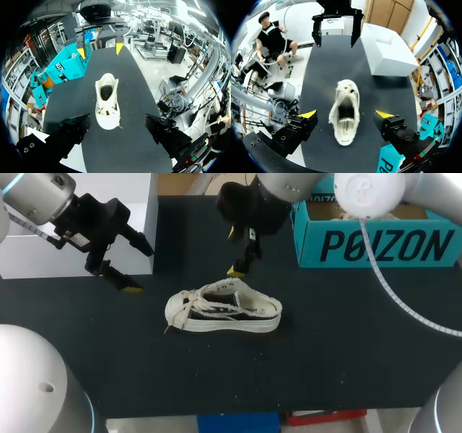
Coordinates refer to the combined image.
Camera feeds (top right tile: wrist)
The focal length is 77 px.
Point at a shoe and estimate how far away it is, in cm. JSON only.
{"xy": [344, 124], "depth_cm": 27.0}
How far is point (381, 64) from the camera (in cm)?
30.6
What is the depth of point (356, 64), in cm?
41.2
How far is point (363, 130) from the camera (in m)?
0.282
